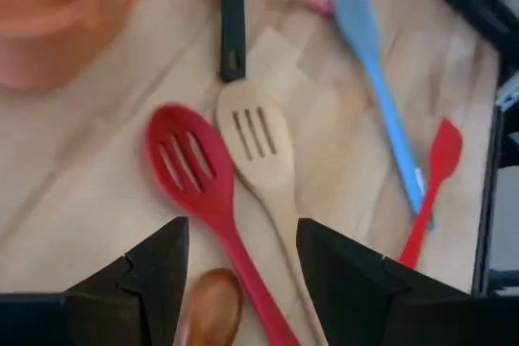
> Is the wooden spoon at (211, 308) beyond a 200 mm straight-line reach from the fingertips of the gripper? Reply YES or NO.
NO
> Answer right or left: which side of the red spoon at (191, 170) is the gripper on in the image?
right
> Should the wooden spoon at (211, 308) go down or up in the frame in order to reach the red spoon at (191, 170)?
up
